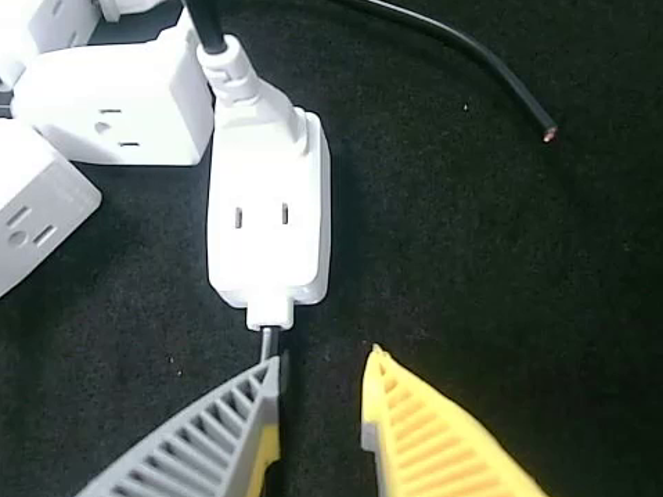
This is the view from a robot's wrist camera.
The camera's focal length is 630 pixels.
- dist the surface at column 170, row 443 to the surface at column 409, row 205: 10 cm.
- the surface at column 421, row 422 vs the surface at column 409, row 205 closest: The surface at column 421, row 422.
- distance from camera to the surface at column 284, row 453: 16 cm.
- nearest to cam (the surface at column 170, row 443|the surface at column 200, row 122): The surface at column 170, row 443.
